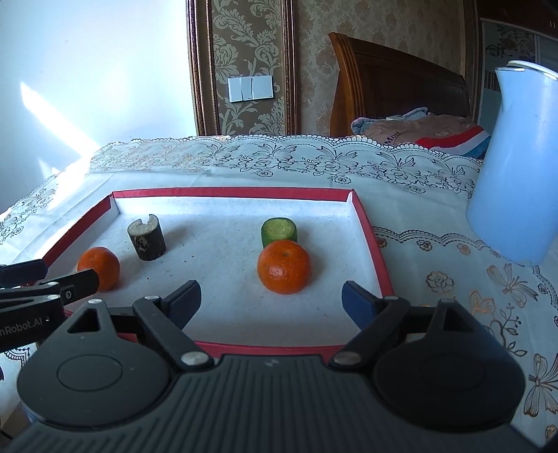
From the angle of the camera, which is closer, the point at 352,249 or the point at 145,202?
the point at 352,249

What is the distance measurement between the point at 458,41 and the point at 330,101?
1828 mm

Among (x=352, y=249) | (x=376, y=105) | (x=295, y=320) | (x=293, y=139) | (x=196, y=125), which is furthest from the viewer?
(x=376, y=105)

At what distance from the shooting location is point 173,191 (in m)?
0.302

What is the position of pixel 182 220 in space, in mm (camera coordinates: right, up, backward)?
(-104, 0, -297)

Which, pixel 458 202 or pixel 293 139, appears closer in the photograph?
pixel 458 202

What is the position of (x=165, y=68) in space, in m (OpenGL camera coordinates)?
(-0.343, 0.495, -0.694)

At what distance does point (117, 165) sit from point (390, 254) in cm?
55.3

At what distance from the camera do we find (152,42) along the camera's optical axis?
631 millimetres

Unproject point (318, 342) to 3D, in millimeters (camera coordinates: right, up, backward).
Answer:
(33, -85, -165)

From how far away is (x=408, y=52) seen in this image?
1224 millimetres

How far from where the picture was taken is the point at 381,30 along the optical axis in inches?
41.30

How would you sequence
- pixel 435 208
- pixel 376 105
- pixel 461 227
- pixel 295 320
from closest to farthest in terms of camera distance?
pixel 295 320 < pixel 461 227 < pixel 435 208 < pixel 376 105

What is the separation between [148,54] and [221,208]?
717 millimetres

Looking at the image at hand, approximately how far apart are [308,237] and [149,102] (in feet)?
2.513

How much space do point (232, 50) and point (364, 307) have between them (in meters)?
0.908

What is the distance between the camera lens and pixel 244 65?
0.794 m

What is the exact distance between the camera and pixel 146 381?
1.74 inches

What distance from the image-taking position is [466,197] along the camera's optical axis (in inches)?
12.97

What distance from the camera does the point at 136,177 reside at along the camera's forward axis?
0.420 meters

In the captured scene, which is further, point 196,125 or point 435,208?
point 196,125

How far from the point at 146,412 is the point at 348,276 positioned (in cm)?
20.1

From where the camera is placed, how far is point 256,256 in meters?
0.242
